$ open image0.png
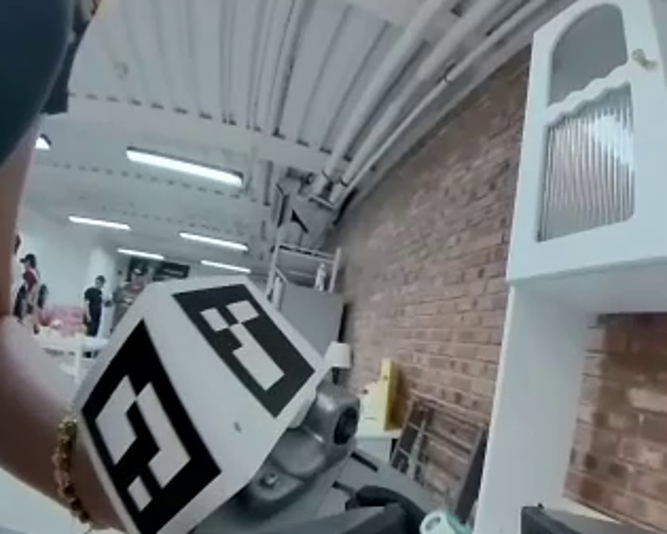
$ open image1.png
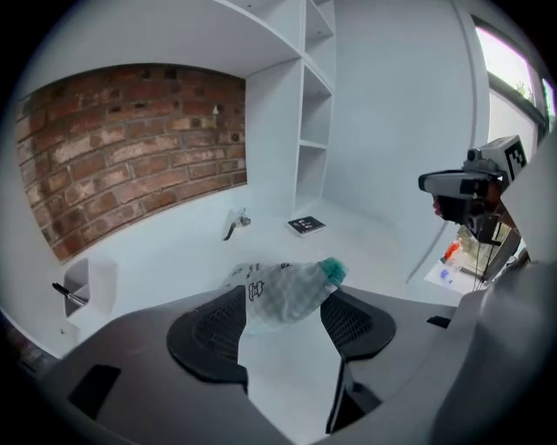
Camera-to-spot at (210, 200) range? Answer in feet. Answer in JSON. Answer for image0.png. {"estimate_ft": 14.7}
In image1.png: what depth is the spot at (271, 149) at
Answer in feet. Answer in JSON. {"estimate_ft": 1.3}
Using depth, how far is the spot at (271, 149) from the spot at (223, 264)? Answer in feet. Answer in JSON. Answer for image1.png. {"estimate_ft": 1.2}
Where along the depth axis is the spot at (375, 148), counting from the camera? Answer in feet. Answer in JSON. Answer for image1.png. {"estimate_ft": 1.5}
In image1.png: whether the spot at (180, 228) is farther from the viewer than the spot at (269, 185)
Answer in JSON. {"estimate": false}
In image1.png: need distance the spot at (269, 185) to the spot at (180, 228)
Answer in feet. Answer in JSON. {"estimate_ft": 1.1}
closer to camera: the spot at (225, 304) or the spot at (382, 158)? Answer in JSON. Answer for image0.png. {"estimate": "spot at (225, 304)"}
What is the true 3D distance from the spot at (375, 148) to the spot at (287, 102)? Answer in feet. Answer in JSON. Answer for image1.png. {"estimate_ft": 1.4}
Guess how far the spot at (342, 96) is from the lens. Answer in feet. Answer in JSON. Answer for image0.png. {"estimate_ft": 8.4}
